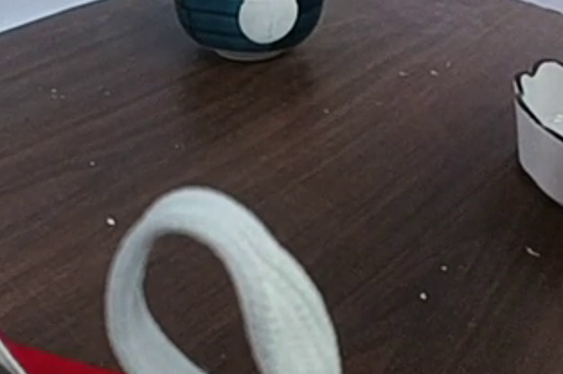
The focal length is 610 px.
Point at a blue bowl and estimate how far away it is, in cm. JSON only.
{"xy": [245, 4], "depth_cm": 38.8}
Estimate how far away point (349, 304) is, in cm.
25.0
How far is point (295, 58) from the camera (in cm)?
45.1
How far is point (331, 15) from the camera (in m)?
0.536
